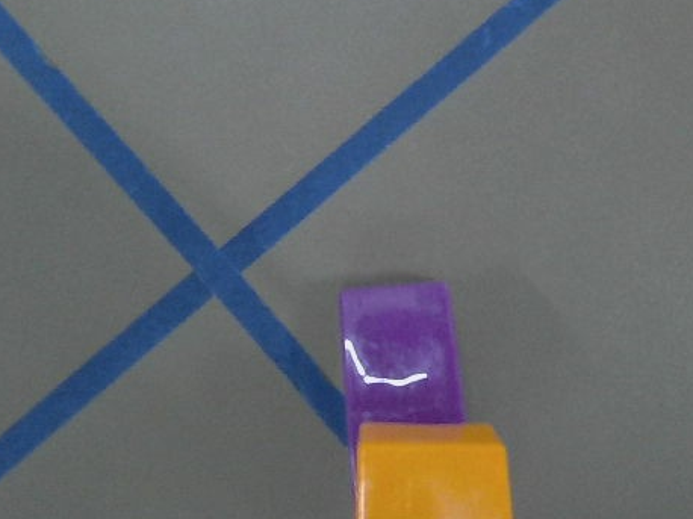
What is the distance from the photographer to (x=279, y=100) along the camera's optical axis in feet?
0.703

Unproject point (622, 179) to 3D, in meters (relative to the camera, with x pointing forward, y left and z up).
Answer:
(0.211, -0.085, 0.025)

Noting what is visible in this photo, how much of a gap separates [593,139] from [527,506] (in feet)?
0.373

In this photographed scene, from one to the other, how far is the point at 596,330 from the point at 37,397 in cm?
17.2

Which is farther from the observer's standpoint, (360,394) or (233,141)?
(233,141)

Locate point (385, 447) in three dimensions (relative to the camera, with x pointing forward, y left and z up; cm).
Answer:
(14.8, -0.8, -3.9)

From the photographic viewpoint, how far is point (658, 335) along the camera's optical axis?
0.211 metres

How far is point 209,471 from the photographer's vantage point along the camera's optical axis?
0.713 ft

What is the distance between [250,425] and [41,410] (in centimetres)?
6.4

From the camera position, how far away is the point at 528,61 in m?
0.211

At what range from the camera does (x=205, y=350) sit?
21.7cm

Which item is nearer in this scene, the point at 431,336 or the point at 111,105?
the point at 431,336

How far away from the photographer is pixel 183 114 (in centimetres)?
21.5

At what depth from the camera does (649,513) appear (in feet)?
0.695

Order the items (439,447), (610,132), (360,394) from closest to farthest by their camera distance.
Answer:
(439,447) → (360,394) → (610,132)

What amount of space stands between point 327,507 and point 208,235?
0.091m

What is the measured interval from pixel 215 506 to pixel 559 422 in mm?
108

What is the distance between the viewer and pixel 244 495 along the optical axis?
21.7 centimetres

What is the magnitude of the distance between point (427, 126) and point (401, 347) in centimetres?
6.8

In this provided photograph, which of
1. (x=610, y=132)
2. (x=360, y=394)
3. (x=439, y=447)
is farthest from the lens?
(x=610, y=132)

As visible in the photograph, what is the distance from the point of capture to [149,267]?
0.217 metres

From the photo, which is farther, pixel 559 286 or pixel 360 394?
pixel 559 286

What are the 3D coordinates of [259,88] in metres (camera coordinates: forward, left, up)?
(0.214, 0.027, 0.052)
